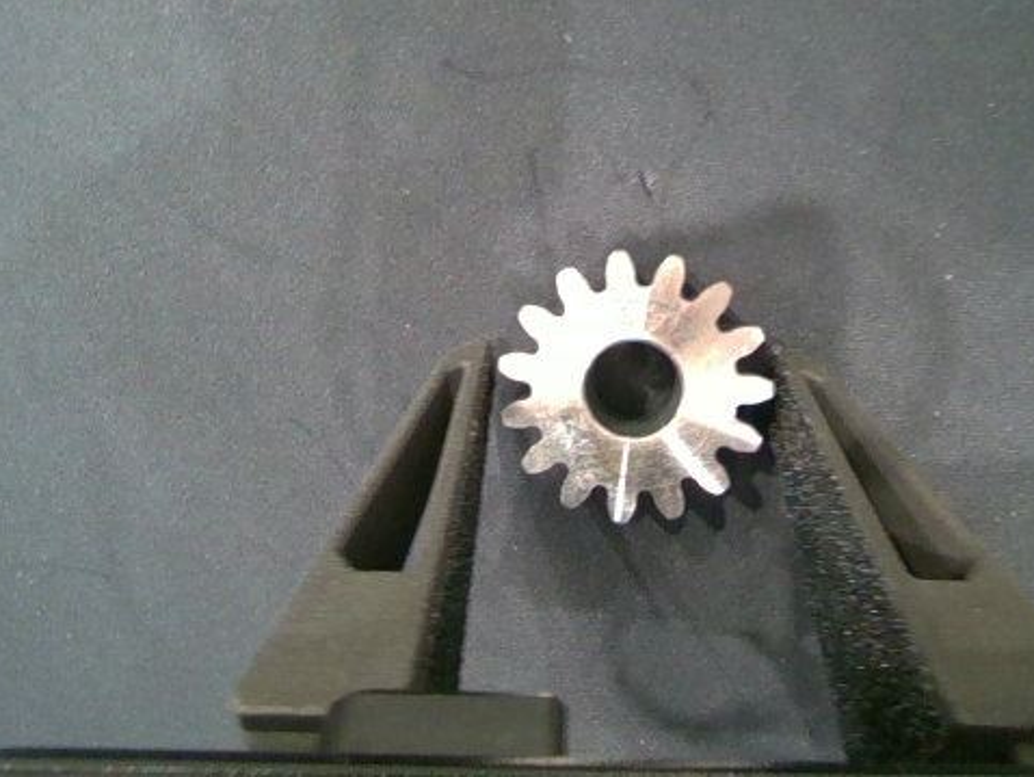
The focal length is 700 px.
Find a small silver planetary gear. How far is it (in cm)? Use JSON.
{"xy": [615, 433], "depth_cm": 11.1}
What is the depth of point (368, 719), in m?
0.060
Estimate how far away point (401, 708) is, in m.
0.061
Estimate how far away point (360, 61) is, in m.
0.130
